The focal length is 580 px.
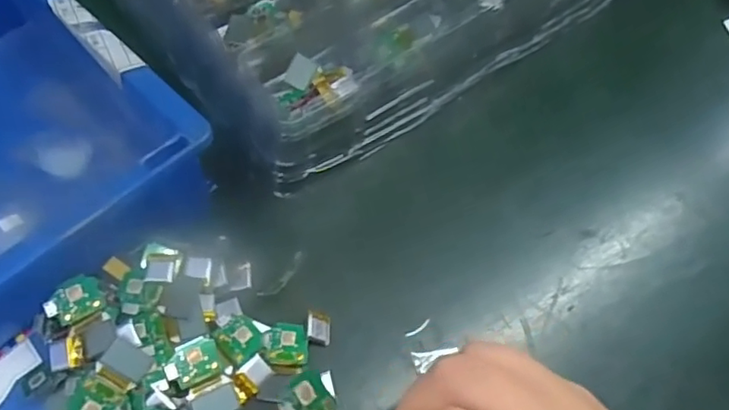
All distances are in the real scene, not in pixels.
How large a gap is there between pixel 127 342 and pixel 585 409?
0.673 feet

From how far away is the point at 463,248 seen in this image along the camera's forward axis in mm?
354

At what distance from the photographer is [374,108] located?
0.33 meters

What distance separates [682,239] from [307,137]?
0.790 feet

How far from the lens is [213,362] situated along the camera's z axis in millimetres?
286

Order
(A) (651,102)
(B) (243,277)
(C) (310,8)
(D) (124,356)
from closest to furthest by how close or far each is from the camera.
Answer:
(D) (124,356), (B) (243,277), (C) (310,8), (A) (651,102)

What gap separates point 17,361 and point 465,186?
0.27 m

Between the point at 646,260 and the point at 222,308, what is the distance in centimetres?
25.0

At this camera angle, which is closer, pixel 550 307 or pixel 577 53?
pixel 550 307

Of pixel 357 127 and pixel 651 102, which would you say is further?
pixel 651 102

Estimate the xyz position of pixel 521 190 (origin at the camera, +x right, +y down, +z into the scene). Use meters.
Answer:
(0.102, -0.010, 0.380)

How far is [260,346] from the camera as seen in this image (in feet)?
0.97

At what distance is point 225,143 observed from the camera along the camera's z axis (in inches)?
13.79

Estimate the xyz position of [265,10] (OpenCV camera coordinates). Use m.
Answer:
(-0.061, -0.119, 0.357)

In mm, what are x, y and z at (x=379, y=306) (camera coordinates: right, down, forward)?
(8, 57, 327)

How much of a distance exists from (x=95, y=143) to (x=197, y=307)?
11.8cm

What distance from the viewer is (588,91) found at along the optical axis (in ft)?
1.38

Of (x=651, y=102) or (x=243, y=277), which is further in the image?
(x=651, y=102)

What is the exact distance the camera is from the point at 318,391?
0.22m

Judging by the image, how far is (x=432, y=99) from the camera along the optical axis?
360 mm

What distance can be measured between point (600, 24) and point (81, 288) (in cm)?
38.8

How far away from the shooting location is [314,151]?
320mm

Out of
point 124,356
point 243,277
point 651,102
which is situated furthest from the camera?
point 651,102
